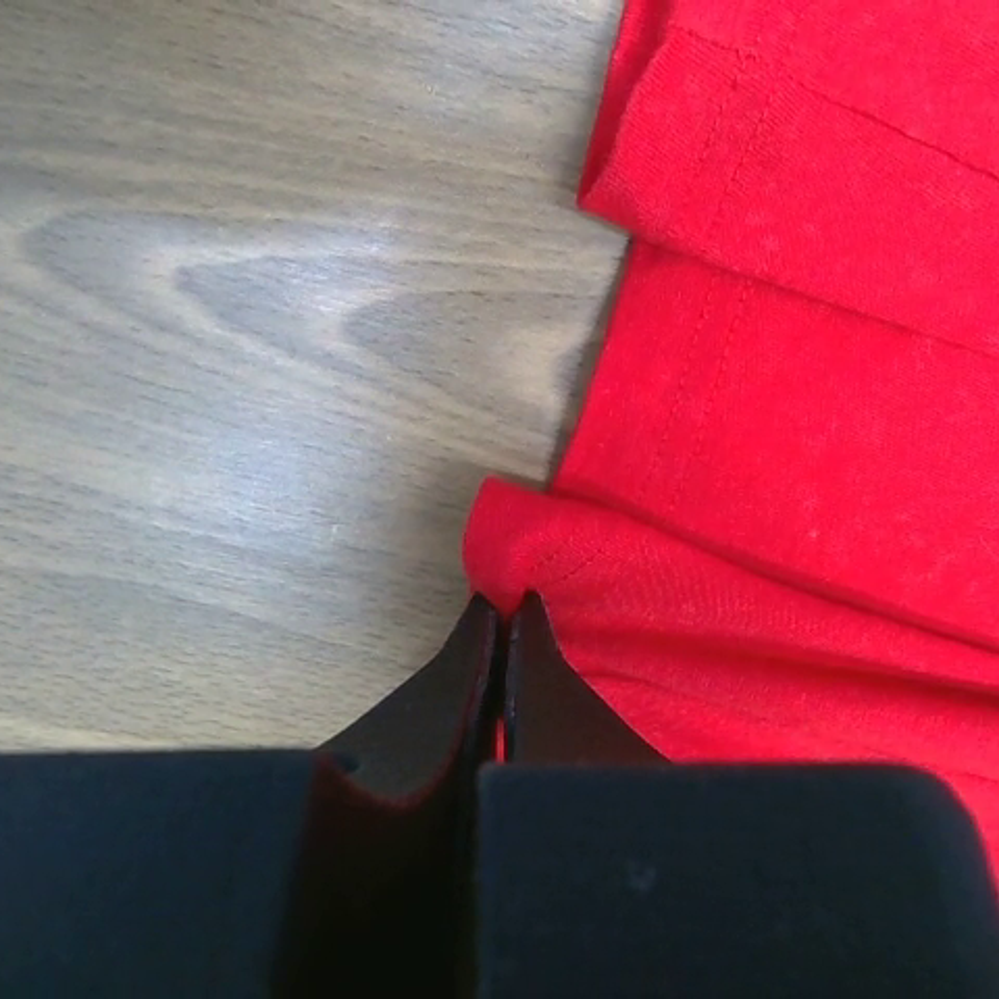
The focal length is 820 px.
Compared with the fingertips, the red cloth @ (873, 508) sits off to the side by 6.6 cm right.
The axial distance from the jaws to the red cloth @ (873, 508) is 1.3 cm.
